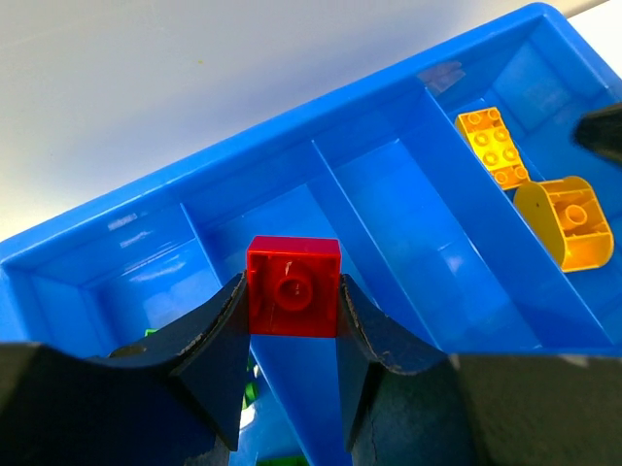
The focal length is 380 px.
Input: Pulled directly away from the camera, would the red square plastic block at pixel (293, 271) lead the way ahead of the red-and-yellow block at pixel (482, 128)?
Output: No
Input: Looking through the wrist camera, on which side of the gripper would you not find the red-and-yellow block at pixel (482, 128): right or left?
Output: Left
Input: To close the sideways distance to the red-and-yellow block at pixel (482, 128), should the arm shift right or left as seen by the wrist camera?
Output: Right
